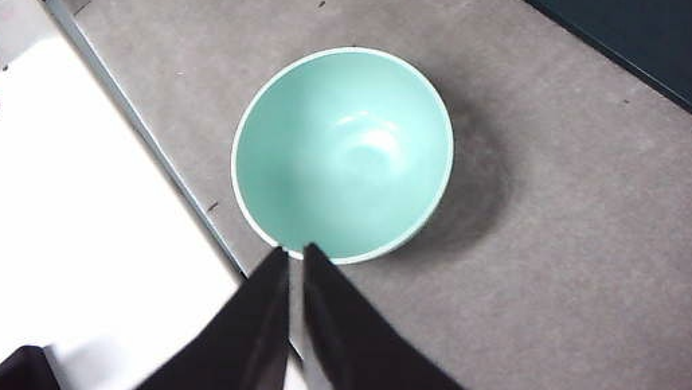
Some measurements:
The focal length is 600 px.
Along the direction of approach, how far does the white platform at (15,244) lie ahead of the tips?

~0.268 meters

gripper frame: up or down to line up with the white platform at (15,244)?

down

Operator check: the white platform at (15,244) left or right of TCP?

left

